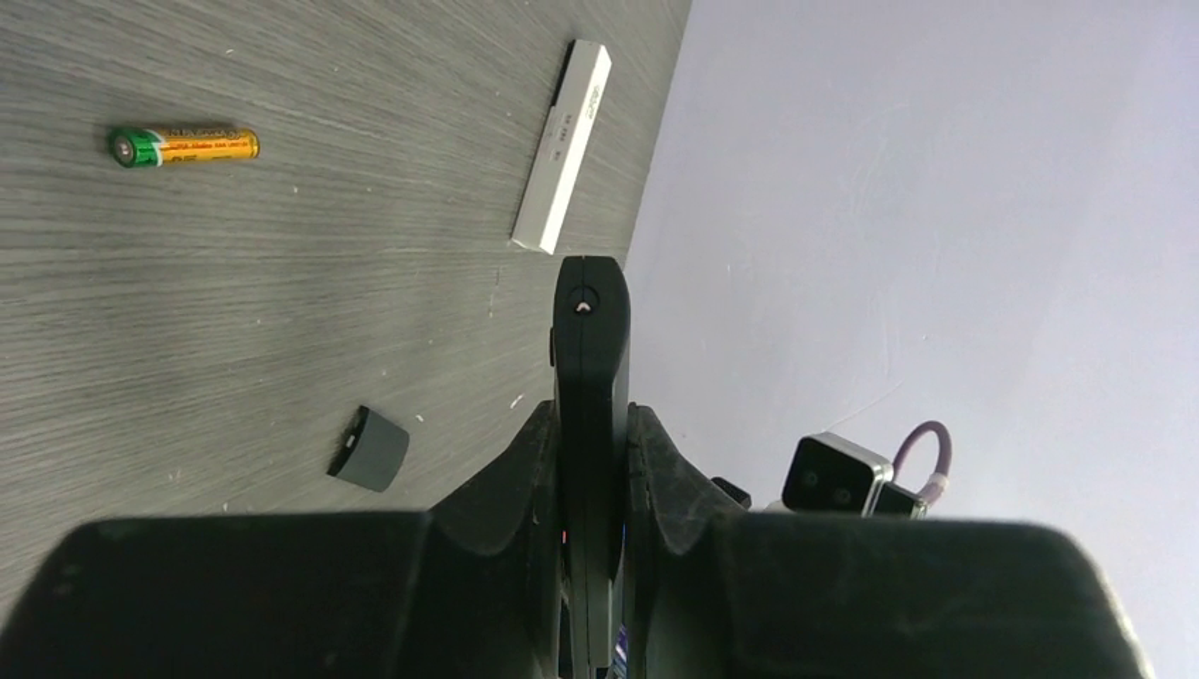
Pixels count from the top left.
Input: is the bar thinner than 2 cm across
a: Yes
b: No
Output: b
Input: Okay, and how long is the bar?
a: 15 cm
b: 7 cm
Output: a
Input: Which object, the black remote or the table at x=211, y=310, has more distance to the camera?
a: the table
b: the black remote
Output: a
Input: Out of the cover and the loose battery, which is closer in?
a: the loose battery
b: the cover
Output: a
